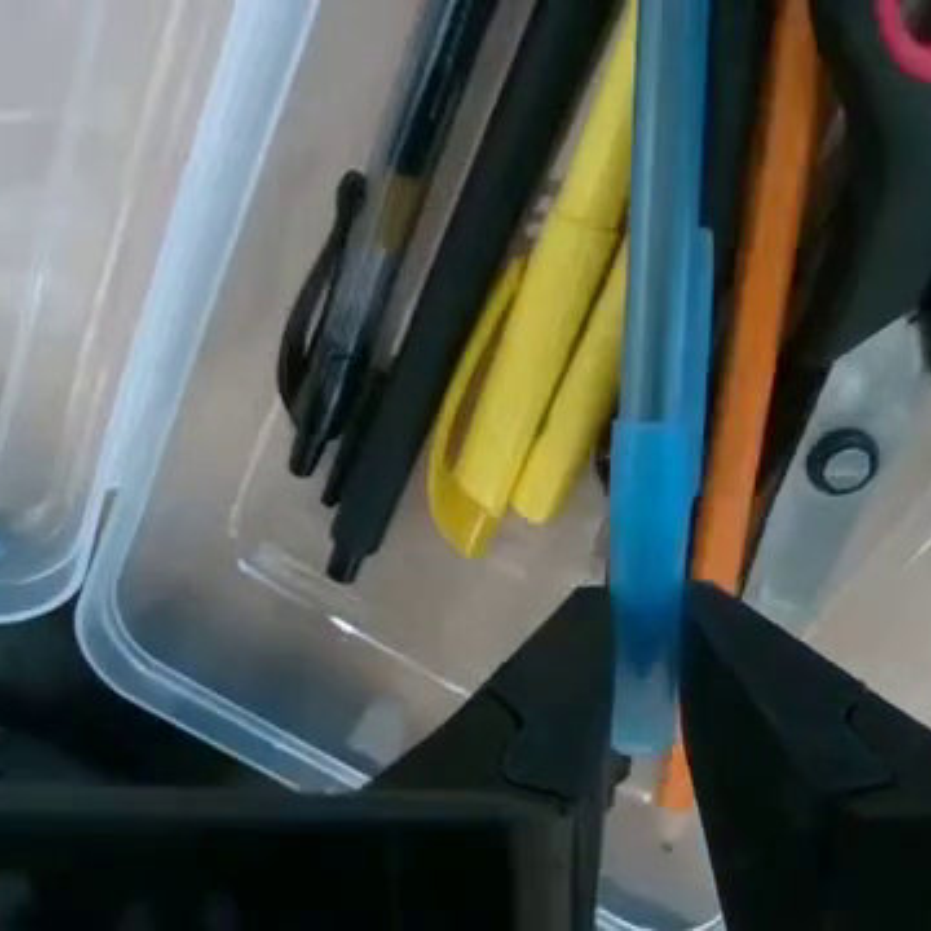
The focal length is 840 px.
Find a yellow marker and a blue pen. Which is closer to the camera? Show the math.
Yellow marker: at (570, 259), depth ≈ 12.6 cm
Blue pen: at (668, 301), depth ≈ 10.1 cm
Comparison: 10.1 < 12.6
Answer: blue pen
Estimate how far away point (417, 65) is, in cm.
12.6
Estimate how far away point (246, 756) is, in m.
0.18
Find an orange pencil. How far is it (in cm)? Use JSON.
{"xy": [790, 125], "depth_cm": 10.8}
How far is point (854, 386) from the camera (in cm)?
12.9
